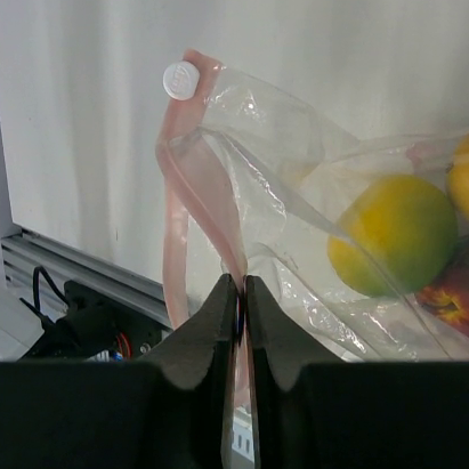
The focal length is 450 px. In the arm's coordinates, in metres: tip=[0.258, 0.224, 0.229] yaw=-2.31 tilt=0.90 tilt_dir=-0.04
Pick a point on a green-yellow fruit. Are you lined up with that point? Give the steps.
Green-yellow fruit: at (402, 219)
Going straight down, the gripper lands at: (411, 208)
Gap right in the image ≈ -0.003 m
Gap up in the image ≈ -0.007 m
Image right, in the arm's axes = (cos(yaw), sin(yaw)) = (cos(-2.31), sin(-2.31)) = (-0.674, -0.739)
Image up, in the arm's axes = (-sin(yaw), cos(yaw)) = (0.739, -0.674)
Move = gap right * image right + gap up * image up = -0.003 * (-0.674, -0.739) + (-0.007) * (0.739, -0.674) = (-0.003, 0.007) m
Target = tip + move = (0.258, 0.224) + (-0.003, 0.007) = (0.255, 0.231) m
Distance to move = sqrt((-0.003)^2 + 0.007^2) = 0.008 m
Lined up (within 0.02 m)? 0.008 < 0.02, so yes
